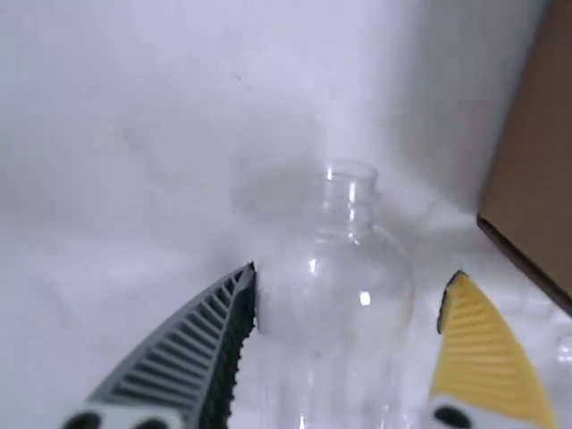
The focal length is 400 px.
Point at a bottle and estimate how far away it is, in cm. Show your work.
Position in the image: (336, 286)
Opposite edges: (258, 294), (412, 294)
Size in the image = 412 - 258 = 154 px
True size: about 5.1 cm
Distance from the camera = focal length * true size / size in the image = 400 * 5.1 / 154 = 13.2 cm
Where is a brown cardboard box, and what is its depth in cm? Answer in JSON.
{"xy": [525, 214], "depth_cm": 9.6}
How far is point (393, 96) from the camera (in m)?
0.109
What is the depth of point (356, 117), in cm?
11.2
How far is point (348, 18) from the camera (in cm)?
10.2
